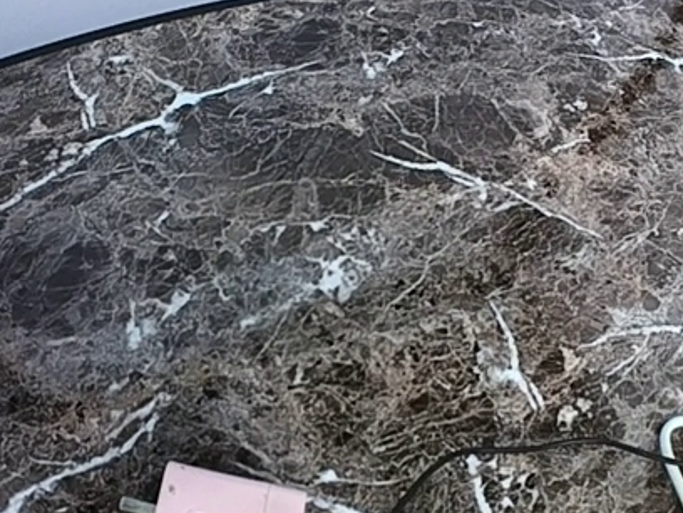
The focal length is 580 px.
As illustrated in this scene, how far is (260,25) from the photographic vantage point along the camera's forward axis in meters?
0.416

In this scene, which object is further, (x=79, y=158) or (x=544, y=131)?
(x=544, y=131)

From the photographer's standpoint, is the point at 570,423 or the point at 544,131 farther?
the point at 544,131

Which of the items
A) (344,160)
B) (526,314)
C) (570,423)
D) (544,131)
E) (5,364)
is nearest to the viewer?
(5,364)

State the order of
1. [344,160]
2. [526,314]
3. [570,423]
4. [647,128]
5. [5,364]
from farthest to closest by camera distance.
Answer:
1. [647,128]
2. [344,160]
3. [526,314]
4. [570,423]
5. [5,364]

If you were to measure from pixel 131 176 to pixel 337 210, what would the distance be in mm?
130

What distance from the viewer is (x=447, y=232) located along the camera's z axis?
356 millimetres

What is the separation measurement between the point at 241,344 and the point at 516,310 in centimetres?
16.4

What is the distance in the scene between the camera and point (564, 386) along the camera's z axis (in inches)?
12.65

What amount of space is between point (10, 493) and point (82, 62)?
11.71 inches

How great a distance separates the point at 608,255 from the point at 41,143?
15.44 inches

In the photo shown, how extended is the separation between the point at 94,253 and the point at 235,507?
0.176m

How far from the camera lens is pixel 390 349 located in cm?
31.6

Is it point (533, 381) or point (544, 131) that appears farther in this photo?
point (544, 131)

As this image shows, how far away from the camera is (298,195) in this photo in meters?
0.351

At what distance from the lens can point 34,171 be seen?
331mm

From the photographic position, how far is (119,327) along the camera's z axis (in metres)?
0.296

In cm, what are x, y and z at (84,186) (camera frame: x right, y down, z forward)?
(-15.9, -4.3, 33.1)

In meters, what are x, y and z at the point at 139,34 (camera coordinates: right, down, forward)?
(-0.152, -0.170, 0.397)

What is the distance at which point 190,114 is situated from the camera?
1.207ft

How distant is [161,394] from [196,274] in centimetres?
7.2

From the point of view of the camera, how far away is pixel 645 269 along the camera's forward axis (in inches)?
14.57

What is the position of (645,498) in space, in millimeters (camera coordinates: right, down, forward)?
(186, 145, 295)
